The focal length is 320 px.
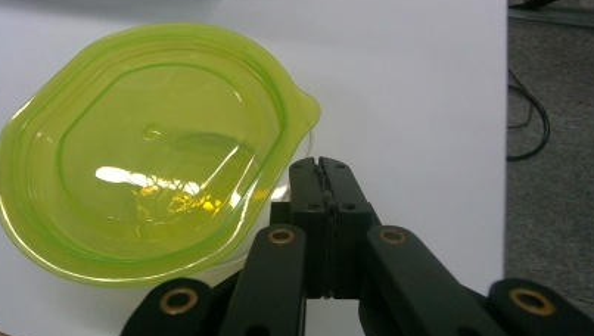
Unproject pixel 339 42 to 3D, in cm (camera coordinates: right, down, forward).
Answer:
(2.8, -8.4, 21.4)

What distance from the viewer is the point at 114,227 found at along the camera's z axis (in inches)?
5.80

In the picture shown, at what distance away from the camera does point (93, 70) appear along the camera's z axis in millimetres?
191

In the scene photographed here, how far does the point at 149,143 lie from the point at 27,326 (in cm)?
10.3

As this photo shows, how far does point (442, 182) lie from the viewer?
168mm

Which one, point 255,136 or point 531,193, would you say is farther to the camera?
point 531,193

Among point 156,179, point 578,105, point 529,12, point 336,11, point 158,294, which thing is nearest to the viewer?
point 158,294

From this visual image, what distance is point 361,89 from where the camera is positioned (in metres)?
0.196

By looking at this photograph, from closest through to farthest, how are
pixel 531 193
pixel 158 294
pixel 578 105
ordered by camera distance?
pixel 158 294 < pixel 531 193 < pixel 578 105

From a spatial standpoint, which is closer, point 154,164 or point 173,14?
point 154,164

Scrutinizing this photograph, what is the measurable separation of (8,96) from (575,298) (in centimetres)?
105.9

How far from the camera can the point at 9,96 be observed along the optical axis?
0.677 ft

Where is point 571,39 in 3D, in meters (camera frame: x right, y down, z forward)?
(0.932, -0.439, 1.102)

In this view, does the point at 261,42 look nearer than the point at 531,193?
Yes

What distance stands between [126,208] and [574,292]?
38.77 inches

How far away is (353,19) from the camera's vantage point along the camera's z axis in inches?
8.78

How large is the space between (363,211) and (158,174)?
0.123 meters

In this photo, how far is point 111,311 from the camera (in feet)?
0.492

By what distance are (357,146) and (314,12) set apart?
0.368ft

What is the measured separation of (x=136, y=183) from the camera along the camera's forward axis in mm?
162

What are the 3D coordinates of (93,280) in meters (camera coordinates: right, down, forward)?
(-0.079, 0.044, 0.122)

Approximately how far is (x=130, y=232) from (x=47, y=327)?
62mm

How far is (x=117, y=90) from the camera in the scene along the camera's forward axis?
0.186 meters
